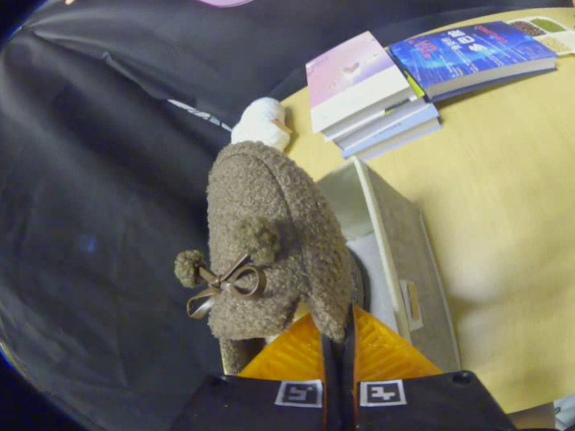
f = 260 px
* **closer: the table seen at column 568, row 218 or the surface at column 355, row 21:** the table seen at column 568, row 218
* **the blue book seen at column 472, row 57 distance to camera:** 249 millimetres
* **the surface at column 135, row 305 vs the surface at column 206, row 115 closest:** the surface at column 135, row 305
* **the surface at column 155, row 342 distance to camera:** 551 millimetres
